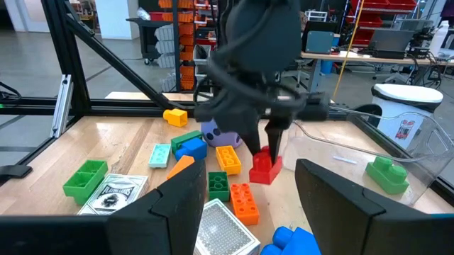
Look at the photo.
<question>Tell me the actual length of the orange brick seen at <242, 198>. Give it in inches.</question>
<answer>2.5 in</answer>
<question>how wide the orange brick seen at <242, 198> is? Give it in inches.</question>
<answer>1.2 in</answer>
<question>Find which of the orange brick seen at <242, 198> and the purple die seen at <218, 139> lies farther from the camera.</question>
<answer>The purple die</answer>
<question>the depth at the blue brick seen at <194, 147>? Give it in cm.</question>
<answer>42.9 cm</answer>
